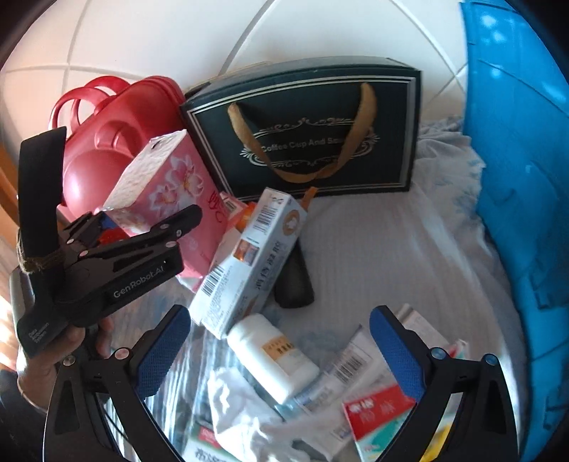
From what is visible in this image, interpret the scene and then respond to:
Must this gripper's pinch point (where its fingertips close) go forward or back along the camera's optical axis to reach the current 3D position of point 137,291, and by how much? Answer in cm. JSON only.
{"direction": "back", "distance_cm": 3.0}

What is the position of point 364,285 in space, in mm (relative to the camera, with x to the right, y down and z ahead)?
(88, 45, 215)

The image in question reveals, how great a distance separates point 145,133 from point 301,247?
23.0cm

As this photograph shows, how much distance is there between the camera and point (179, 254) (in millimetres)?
120

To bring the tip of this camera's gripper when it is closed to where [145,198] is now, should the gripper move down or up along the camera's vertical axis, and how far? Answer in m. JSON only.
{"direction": "up", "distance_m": 0.066}

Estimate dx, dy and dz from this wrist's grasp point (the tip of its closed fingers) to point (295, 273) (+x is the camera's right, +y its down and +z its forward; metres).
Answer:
(0.014, -0.005, 0.090)

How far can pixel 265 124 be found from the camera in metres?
0.221

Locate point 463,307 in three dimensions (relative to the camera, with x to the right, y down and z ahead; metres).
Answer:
(0.188, 0.066, 0.160)

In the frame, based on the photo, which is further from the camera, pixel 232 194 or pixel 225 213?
pixel 232 194

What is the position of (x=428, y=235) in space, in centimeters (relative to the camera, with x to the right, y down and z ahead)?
(18.0, -0.9, 22.3)

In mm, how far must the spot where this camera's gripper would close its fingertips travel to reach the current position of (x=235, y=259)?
79

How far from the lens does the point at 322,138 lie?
0.228 meters

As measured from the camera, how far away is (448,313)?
0.165m

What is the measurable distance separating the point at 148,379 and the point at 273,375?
0.361 feet

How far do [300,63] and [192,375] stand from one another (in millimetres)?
383

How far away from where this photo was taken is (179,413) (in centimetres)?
16.8

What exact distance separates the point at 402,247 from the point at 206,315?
0.734ft

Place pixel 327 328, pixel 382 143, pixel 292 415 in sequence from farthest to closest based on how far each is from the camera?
pixel 382 143, pixel 327 328, pixel 292 415

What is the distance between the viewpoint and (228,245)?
8.13 inches

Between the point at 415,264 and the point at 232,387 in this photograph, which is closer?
the point at 232,387

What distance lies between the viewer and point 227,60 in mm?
306

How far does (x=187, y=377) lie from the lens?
194 millimetres

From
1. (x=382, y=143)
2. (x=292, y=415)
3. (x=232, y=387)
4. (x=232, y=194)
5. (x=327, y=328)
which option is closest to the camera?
(x=292, y=415)

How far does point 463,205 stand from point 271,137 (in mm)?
283

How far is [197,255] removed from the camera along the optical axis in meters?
0.190

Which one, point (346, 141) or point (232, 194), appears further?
point (232, 194)

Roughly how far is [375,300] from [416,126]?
0.205 m
